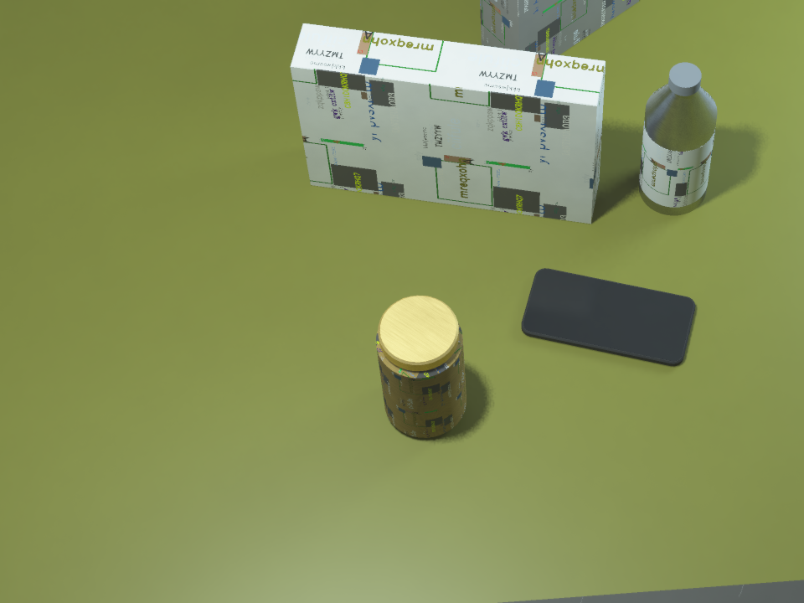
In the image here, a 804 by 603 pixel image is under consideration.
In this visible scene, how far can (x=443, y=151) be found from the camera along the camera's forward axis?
1.853m

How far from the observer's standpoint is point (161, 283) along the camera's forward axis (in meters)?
1.902

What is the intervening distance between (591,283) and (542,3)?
296mm

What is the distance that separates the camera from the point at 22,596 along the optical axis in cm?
173.4

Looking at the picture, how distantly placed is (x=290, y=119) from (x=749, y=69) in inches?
19.23

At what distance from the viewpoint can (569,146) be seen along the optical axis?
1804 mm

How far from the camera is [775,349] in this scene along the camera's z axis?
5.979 feet

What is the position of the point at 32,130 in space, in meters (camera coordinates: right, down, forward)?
(-0.394, -0.182, 2.012)

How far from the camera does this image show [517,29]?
6.350ft

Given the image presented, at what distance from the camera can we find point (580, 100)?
1.744 m

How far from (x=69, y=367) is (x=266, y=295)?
207mm

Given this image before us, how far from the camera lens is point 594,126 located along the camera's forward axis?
176.8 cm

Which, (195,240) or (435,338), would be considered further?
(195,240)

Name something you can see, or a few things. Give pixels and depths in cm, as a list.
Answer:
- bottle (677, 143): 180.4 cm
- phone (609, 316): 184.2 cm

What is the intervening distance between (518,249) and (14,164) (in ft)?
1.776

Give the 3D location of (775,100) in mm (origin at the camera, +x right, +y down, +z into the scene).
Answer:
(391, -211, 1976)

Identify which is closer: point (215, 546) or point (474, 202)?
point (215, 546)

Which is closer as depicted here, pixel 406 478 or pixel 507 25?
pixel 406 478
